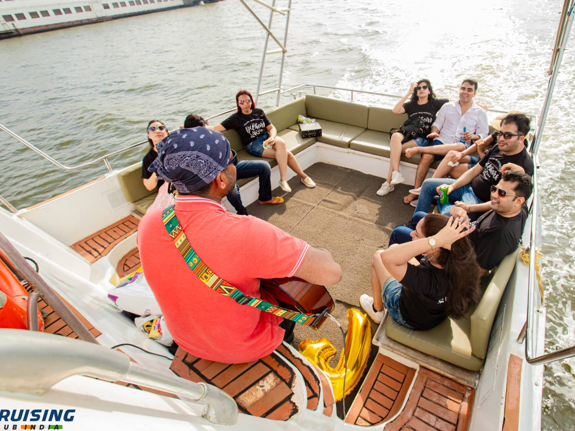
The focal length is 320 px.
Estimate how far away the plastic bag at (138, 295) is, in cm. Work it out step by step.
Opposite edges: (138, 269), (159, 315)
Real size ≈ 30.1 cm
Size in pixels = √((159 − 138)² + (315 − 269)²) = 51 px
Distance = focal length × real size / size in pixels = 320 × 30.1 / 51 = 188.9 cm
